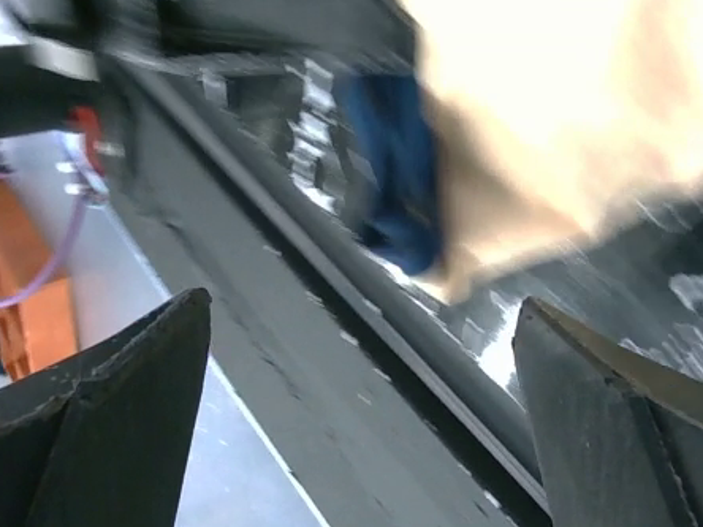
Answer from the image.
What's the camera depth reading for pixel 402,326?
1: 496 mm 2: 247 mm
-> 2: 247 mm
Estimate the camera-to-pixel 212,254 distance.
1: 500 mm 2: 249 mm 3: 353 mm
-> 3: 353 mm
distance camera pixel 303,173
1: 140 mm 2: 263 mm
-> 2: 263 mm
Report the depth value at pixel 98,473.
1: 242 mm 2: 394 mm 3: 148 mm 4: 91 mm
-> 4: 91 mm
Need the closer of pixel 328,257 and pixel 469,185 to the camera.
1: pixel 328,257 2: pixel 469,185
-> 2: pixel 469,185
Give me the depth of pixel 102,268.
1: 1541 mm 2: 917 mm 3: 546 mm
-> 3: 546 mm
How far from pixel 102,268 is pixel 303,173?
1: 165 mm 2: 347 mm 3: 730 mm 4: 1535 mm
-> 2: 347 mm
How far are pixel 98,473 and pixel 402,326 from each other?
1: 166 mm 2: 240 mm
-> 1: 166 mm
